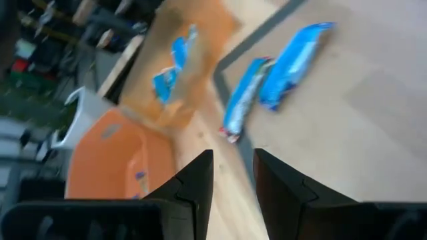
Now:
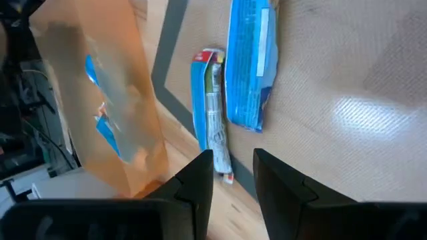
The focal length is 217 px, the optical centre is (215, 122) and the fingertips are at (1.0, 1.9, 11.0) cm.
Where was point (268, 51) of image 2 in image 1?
[304, 62]
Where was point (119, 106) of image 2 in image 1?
[183, 73]
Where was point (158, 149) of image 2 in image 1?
[188, 110]
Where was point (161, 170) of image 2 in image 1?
[181, 125]
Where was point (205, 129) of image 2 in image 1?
[240, 96]
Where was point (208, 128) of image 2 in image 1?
[242, 96]
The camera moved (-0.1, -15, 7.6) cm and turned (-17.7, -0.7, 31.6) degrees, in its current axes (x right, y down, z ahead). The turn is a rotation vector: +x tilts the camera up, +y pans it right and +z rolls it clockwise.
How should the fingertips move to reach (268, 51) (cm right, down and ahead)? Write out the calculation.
Match in image 1: (304, 62)
Lens distortion: small
Without the rotation = (304, 62) rotated by (17.7, 0.7, -31.6) degrees = (250, -66)
Parallax in y = -66 - 51 = -117 px
Pixels from centre = -66 - 122 = -188 px
Depth = (focal length * move down - pixels from centre * move ahead) / parallax = (217 * (-15) - (-188) * 7.6) / (-117) = (-3255 - (-1428.8)) / (-117) = -1826.2 / (-117) = 15.6 cm
Right of the camera = (x - centre x) * depth / focal length = (268 - 215) * 15.6 / 217 = 3.8 cm
Down from the camera = (y - centre y) * depth / focal length = (51 - 122) * 15.6 / 217 = -5.1 cm
Offset = (right, down, depth) - fingertips = (3.8, -5.1, 15.6) - (1.0, 1.9, 11.0) = (2.8, -7.0, 4.6) cm
Between the fingers? no
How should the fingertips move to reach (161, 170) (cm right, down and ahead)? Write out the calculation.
Match in image 1: (181, 125)
Lens distortion: small
Without the rotation = (181, 125) rotated by (17.7, 0.7, -31.6) degrees = (171, 77)
Parallax in y = 77 - 170 = -93 px
Pixels from centre = 77 - 122 = -45 px
Depth = (focal length * move down - pixels from centre * move ahead) / parallax = (217 * (-15) - (-45) * 7.6) / (-93) = (-3255 - (-342)) / (-93) = -2913 / (-93) = 31.3 cm
Right of the camera = (x - centre x) * depth / focal length = (161 - 215) * 31.3 / 217 = -7.8 cm
Down from the camera = (y - centre y) * depth / focal length = (170 - 122) * 31.3 / 217 = 6.9 cm
Offset = (right, down, depth) - fingertips = (-7.8, 6.9, 31.3) - (1.0, 1.9, 11.0) = (-8.8, 5.0, 20.3) cm
Between the fingers? no
